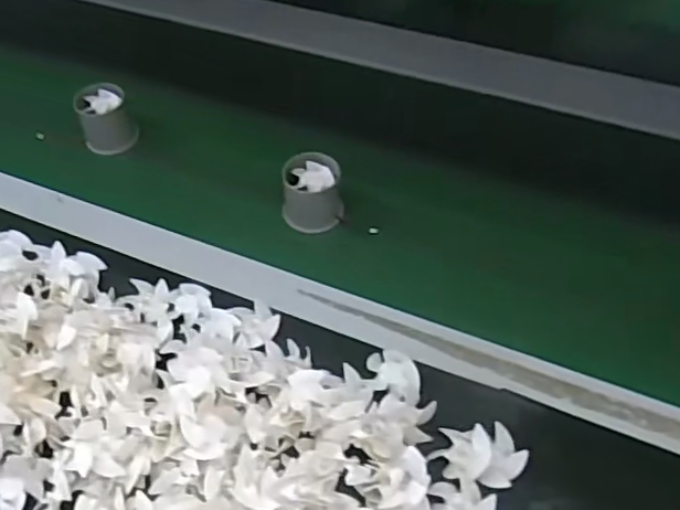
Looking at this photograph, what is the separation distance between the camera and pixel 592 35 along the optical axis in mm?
1209

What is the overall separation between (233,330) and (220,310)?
25 mm

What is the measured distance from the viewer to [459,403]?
0.469 metres

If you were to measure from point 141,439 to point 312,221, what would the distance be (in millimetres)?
240

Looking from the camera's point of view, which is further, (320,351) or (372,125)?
(372,125)

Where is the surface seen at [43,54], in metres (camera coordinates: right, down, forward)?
(-0.418, -0.283, 0.867)

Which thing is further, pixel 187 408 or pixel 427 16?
pixel 427 16

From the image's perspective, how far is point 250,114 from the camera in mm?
859

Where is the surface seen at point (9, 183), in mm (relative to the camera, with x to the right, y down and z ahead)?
(-330, -71, 612)

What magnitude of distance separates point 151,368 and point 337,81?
49.4 centimetres

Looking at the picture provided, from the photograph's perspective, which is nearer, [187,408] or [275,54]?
[187,408]

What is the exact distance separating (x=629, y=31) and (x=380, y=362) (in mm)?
975

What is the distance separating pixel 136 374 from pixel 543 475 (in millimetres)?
294

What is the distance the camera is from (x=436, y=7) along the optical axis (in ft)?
3.900

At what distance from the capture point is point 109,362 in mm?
463

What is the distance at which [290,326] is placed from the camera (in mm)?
508

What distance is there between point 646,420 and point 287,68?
0.588 m

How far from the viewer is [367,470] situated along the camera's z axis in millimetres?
424

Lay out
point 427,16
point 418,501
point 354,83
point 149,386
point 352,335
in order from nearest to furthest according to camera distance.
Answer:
point 418,501
point 149,386
point 352,335
point 354,83
point 427,16

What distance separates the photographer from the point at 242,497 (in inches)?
15.77

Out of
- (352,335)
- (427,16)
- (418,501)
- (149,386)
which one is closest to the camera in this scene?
(418,501)

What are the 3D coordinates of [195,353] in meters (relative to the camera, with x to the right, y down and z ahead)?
(-0.107, 0.073, 0.464)

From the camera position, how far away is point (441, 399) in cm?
47.3
